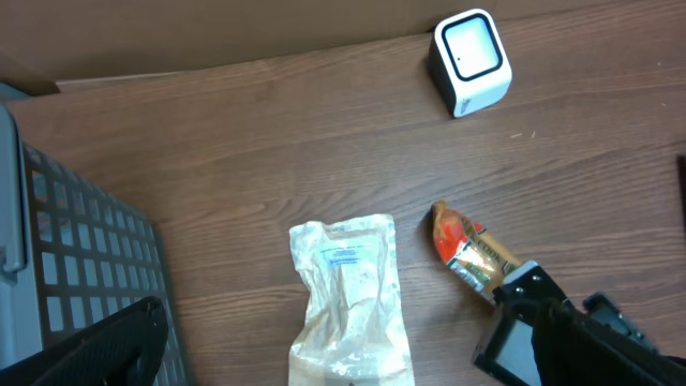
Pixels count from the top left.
The camera is separated from the point at <570, 197> by 501 mm.
A straight line from the point at <71, 250> to the point at <103, 85> would be 436 mm long.
From the viewpoint, the point at <471, 306> is farther than the point at <570, 344> by approximately 393 mm.
A straight line from the point at <666, 131> to the point at <570, 344> would be 634 mm long.
The camera sees the point at <103, 85> at a depth of 613 mm.
Of the point at <615, 360> and the point at <666, 131>, the one sitting further away is the point at <666, 131>.
The z-distance from the camera to the point at <71, 250> is 305 mm.
